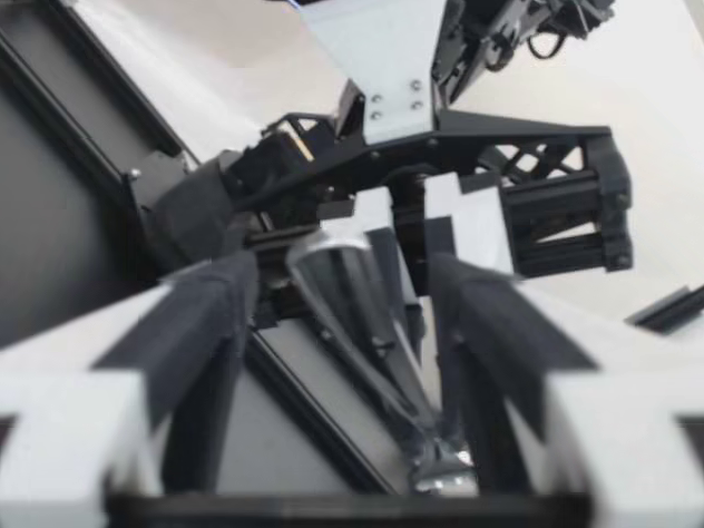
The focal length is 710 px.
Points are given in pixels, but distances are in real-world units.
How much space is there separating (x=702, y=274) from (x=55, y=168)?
77.4cm

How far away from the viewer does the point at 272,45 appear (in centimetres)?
86.7

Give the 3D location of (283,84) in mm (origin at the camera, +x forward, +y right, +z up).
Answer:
(885, -85, 224)

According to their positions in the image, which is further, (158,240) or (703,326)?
(703,326)

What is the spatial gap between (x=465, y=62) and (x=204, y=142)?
0.482 metres

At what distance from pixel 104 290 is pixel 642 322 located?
647 mm

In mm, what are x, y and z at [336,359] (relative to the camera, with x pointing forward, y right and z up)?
(885, -19, -119)

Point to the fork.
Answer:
[375, 329]

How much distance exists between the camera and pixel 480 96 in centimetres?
85.1

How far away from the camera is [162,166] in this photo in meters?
0.694

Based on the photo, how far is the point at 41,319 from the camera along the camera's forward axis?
47.3 centimetres

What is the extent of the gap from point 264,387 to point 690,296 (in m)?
0.534

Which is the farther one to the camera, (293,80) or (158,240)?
(293,80)

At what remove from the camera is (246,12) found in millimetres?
851

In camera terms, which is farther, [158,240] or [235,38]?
[235,38]

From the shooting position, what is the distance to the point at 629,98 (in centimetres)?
84.5

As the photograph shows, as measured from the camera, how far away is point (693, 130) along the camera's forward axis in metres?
0.854

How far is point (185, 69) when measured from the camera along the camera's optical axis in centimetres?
86.1
